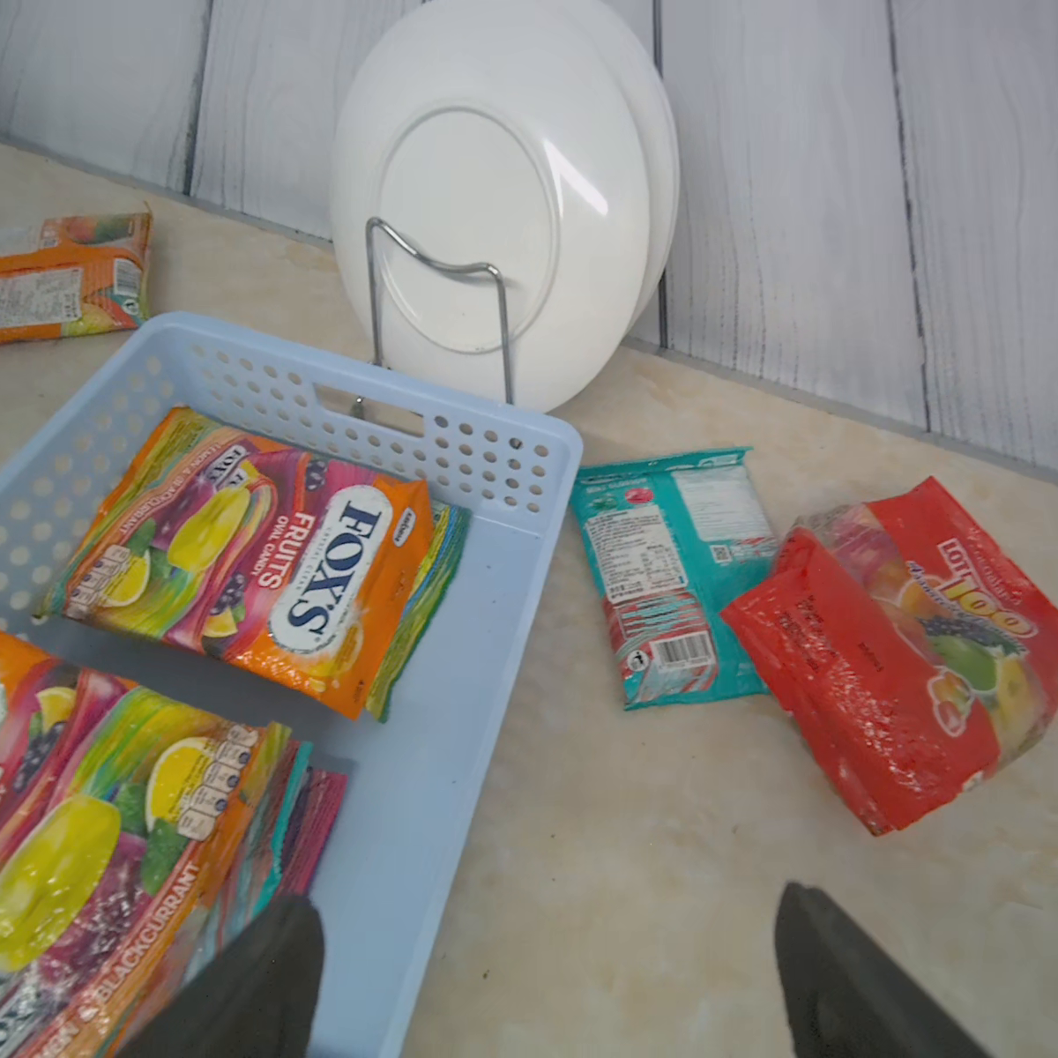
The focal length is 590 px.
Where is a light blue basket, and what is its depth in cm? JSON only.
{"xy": [495, 457], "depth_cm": 34.1}
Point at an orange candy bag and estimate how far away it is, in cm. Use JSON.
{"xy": [48, 280], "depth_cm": 42.5}
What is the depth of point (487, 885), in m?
0.28
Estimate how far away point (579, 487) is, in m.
0.39
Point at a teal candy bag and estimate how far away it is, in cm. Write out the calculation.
Location: (678, 534)
Edges: (664, 458), (703, 701)
Size in pixels = sqrt((703 - 664)^2 + (701 - 458)^2) = 246 px
Actual size ≈ 15.4 cm
Distance = focal length * actual size / size in pixels = 590 * 15.4 / 246 = 36.9 cm
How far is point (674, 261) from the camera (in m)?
0.44
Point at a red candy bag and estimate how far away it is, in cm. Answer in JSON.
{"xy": [907, 641], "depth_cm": 29.9}
